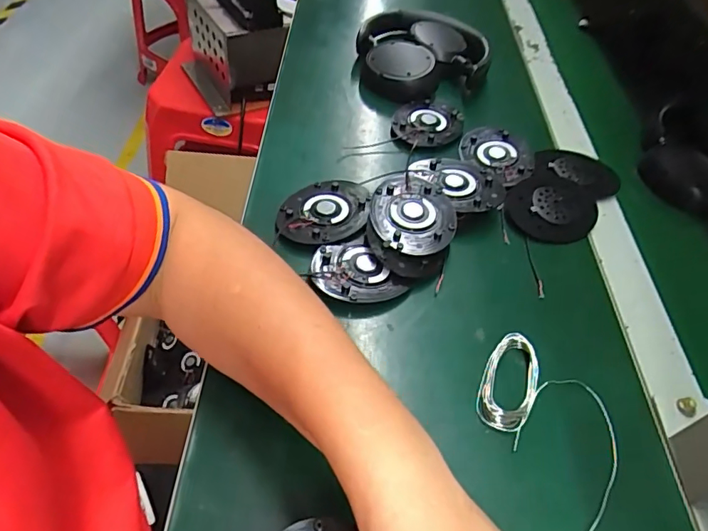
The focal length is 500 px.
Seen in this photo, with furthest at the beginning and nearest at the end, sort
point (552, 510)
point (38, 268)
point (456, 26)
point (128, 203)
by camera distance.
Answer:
point (456, 26) > point (552, 510) > point (128, 203) > point (38, 268)

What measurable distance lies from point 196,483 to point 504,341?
0.709 ft

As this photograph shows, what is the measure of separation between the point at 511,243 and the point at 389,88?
219 mm

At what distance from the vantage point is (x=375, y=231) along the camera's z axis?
15.32 inches

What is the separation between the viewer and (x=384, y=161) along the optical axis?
46.4 cm

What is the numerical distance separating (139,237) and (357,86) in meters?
0.37

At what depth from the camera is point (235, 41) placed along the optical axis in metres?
0.84

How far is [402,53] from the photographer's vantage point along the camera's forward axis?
0.52 m

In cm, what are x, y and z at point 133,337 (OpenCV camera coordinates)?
(-34.6, 11.2, 78.0)

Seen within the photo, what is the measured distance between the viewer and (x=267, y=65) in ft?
2.79

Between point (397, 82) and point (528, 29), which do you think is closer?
point (397, 82)

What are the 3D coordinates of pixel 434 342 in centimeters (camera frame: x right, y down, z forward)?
(5.7, 5.4, 34.9)

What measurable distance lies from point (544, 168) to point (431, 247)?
0.17 m

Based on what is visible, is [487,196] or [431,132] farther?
[431,132]

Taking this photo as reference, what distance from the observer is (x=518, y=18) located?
67.1 centimetres

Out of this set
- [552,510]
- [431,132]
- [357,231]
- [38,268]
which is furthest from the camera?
[431,132]

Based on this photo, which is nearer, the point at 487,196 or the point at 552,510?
the point at 552,510

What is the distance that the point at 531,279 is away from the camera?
0.39 m

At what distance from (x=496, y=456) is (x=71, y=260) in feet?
0.84

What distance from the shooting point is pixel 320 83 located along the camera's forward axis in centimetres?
57.7

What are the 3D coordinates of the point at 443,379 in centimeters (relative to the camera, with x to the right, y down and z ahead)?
(6.0, 7.6, 33.4)

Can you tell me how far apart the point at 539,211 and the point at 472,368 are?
167 millimetres

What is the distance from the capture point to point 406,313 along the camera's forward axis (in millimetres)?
361
